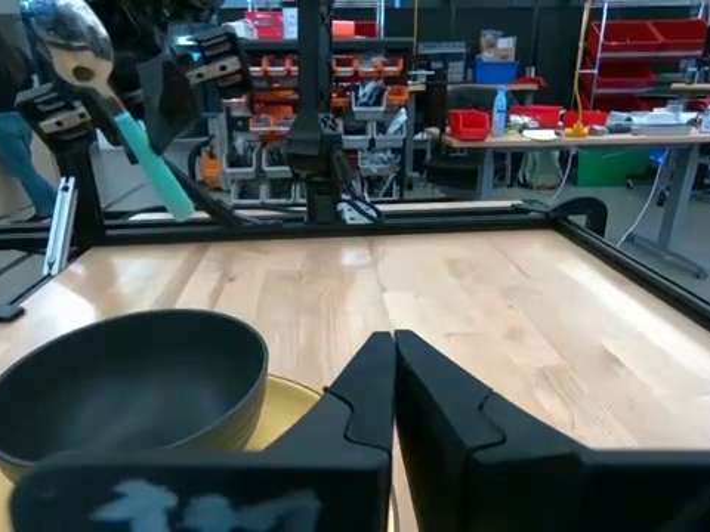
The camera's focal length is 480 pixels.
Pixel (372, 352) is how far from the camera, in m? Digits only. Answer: 0.09
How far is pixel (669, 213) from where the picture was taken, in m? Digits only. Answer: 2.99
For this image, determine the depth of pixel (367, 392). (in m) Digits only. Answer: 0.07
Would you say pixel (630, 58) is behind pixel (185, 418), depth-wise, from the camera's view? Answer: yes
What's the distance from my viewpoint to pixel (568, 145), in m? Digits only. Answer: 2.32
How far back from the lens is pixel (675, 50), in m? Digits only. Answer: 4.01
